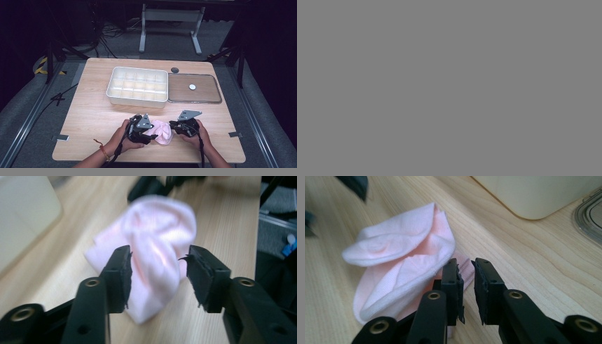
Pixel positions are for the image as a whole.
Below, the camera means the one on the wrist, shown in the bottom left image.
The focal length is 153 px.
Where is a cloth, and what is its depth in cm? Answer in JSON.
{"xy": [154, 263], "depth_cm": 13.4}
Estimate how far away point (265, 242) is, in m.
0.919
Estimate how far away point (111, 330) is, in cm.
13.9
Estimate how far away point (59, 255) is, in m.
0.172
